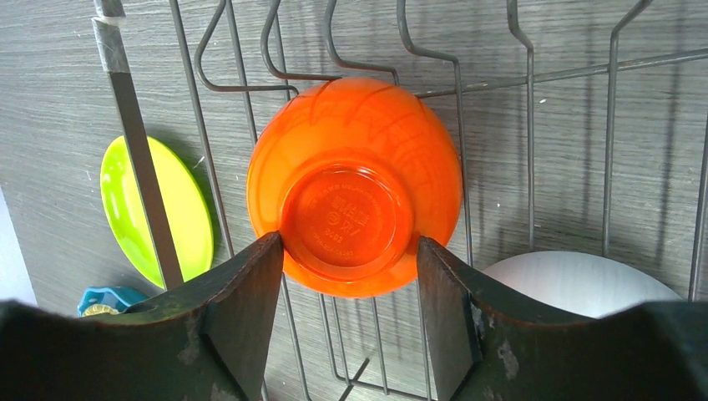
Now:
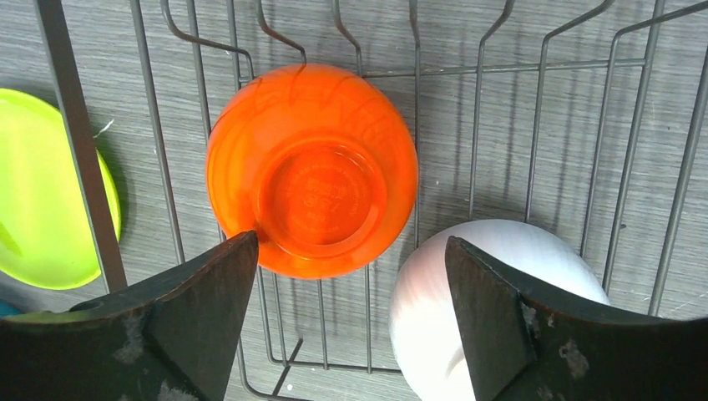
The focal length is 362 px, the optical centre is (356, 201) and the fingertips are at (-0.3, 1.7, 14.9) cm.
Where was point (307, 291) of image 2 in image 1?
[370, 312]
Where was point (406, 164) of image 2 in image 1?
[444, 184]
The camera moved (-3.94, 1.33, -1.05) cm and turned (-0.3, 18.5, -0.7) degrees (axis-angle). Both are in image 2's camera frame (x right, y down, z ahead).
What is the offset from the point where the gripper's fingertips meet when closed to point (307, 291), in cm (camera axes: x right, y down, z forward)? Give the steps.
Same point in image 1: (370, 312)
Lens distortion: small
Corrected for the turn = (370, 312) rotated by (0.3, -18.5, 0.7) degrees = (249, 314)
Parallax in x = 249 − 307 = -58 px
Pixels from centre = 249 − 356 = -107 px
Depth = (focal length × move right − pixels from centre × move ahead) ÷ parallax = (362 × (-3.94) − (-107) × (-1.05)) ÷ (-58) = (-1426.28 − 112.35) ÷ (-58) = -1538.63 ÷ (-58) = 26.5 cm
Right of the camera = (x − centre x) × depth ÷ focal length = (307 − 356) × 26.5 ÷ 362 = -3.6 cm
Down from the camera = (y − centre y) × depth ÷ focal length = (291 − 201) × 26.5 ÷ 362 = 6.6 cm
Offset = (right, down, depth) − fingertips = (-3.6, 6.6, 26.5) − (-0.3, 1.7, 14.9) = (-3.3, 4.9, 11.6) cm
Would closing now pinch that exact spot? no
